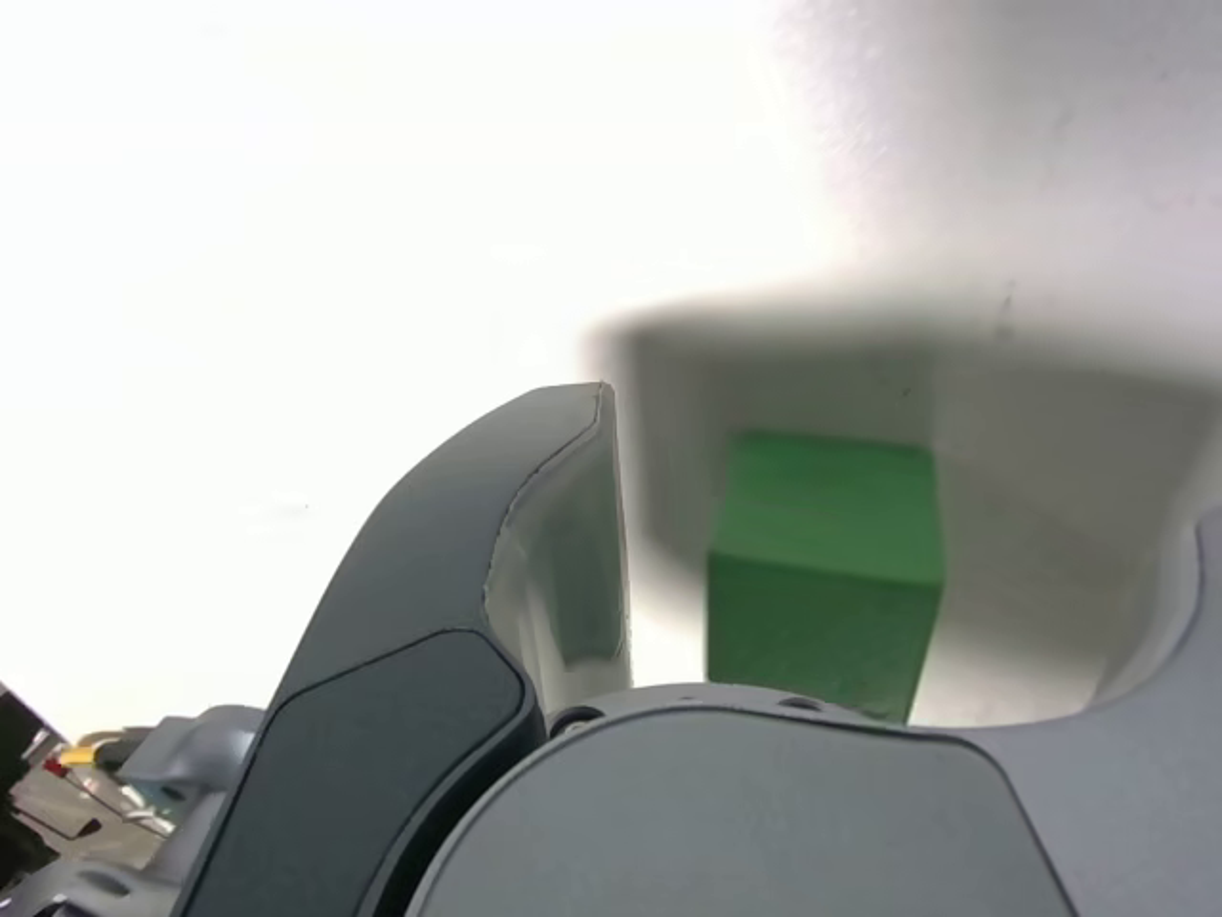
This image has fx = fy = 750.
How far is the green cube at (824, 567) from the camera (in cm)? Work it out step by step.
Actual span ≈ 3.8 cm
Opposite edges: (713, 545), (939, 591)
Span in the image = √((939 - 713)² + (591 - 545)²) = 231 px
Depth = focal length · actual span / span in the image = 750 · 3.8 / 231 = 12.3 cm
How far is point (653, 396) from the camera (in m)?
0.162
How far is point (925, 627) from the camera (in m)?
0.128
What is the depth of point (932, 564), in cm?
12.6
